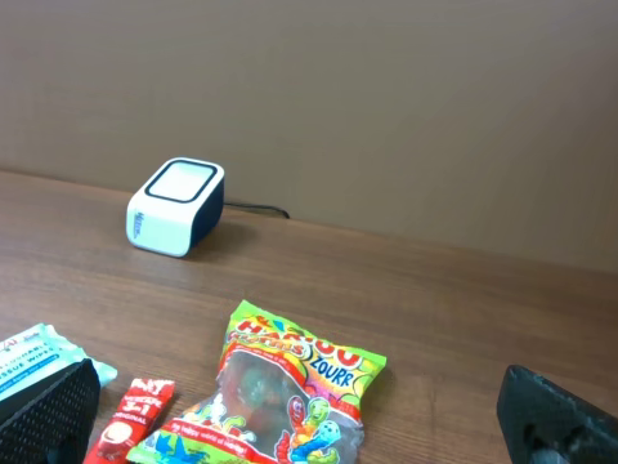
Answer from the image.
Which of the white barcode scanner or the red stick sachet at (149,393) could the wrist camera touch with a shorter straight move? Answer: the red stick sachet
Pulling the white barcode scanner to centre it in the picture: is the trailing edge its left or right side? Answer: left
